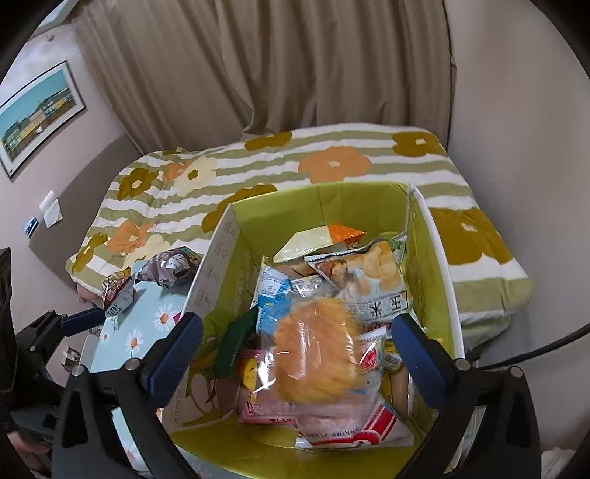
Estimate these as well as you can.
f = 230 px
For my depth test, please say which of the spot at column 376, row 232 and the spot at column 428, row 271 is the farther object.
As for the spot at column 376, row 232 and the spot at column 428, row 271, the farther away is the spot at column 376, row 232.
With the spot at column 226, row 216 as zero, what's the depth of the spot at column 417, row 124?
Compared with the spot at column 226, row 216, the spot at column 417, row 124 is farther from the lens by 30.6 inches.
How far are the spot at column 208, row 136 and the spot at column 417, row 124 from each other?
The actual distance between the spot at column 208, row 136 and the spot at column 417, row 124 is close to 55.1 inches.
